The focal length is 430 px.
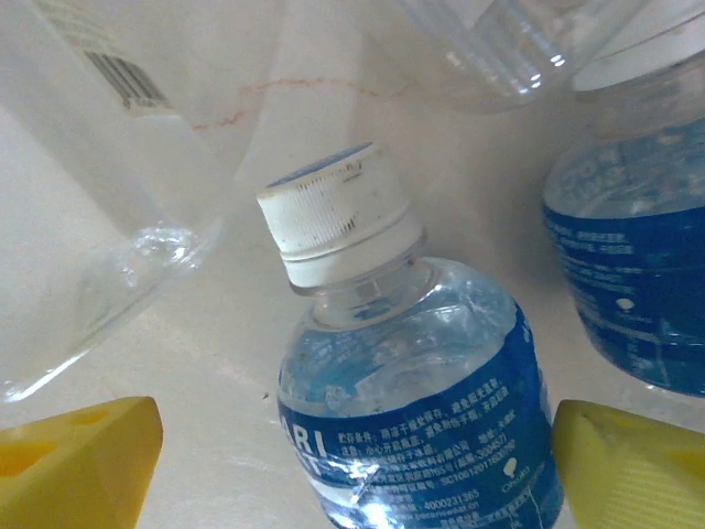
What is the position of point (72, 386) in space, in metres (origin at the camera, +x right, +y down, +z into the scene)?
(-0.090, 0.039, 0.139)

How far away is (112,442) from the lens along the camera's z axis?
77 millimetres

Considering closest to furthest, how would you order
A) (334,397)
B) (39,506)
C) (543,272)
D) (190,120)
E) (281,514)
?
(39,506)
(334,397)
(190,120)
(543,272)
(281,514)

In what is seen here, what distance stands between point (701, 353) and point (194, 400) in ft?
0.453

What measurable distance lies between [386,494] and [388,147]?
0.086 m

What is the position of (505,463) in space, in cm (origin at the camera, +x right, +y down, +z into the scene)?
(3.0, 3.8, 8.2)

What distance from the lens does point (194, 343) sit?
137 millimetres

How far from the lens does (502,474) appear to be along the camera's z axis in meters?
0.082

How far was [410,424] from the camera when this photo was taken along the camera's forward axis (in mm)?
78

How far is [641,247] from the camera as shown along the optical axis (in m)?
0.082

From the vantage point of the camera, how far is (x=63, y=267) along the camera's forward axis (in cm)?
12.6

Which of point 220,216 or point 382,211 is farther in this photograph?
point 220,216

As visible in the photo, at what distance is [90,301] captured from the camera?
0.077m

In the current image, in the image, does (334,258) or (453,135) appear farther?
(453,135)

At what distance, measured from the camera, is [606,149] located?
91mm

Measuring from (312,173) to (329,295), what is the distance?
25mm

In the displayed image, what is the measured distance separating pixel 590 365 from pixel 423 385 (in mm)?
101
